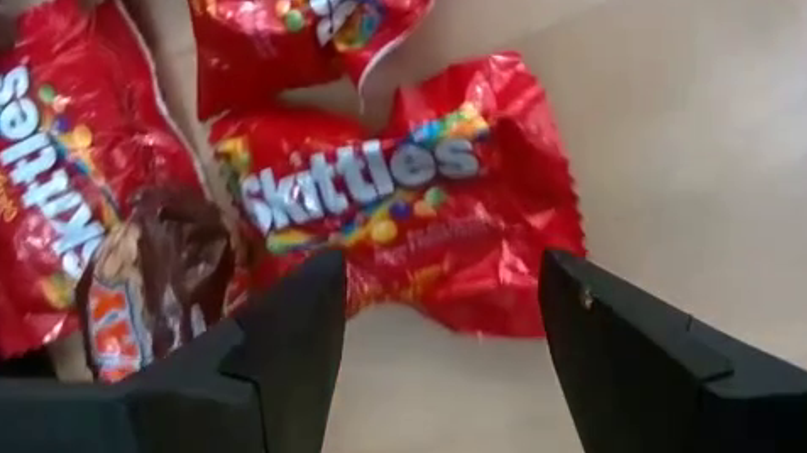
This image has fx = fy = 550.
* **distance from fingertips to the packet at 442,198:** 1.7 cm.
